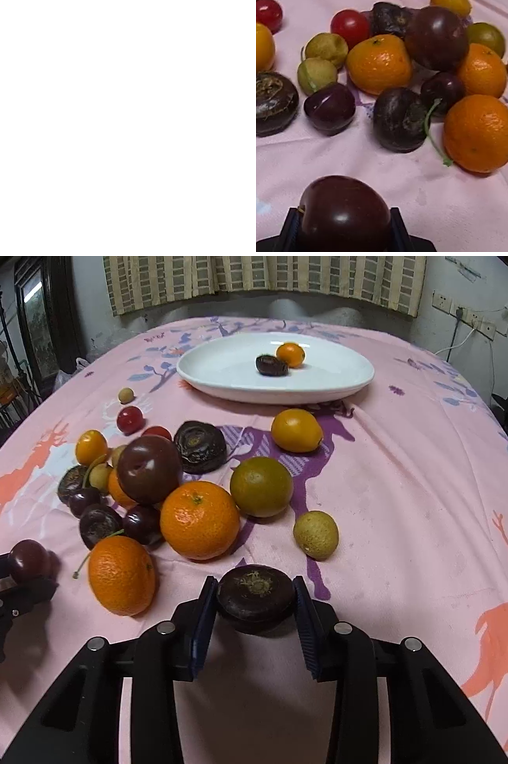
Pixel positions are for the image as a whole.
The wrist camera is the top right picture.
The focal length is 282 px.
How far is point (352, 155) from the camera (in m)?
0.153
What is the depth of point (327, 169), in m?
0.147
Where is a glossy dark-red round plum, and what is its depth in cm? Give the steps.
Pixel: (344, 221)
Opposite edges: (300, 223), (390, 223)
Size in pixels = 390 − 300 = 90 px
Actual size ≈ 3.3 cm
Distance = focal length × actual size ÷ size in pixels = 282 × 3.3 ÷ 90 = 10.3 cm
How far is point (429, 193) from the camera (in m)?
0.143
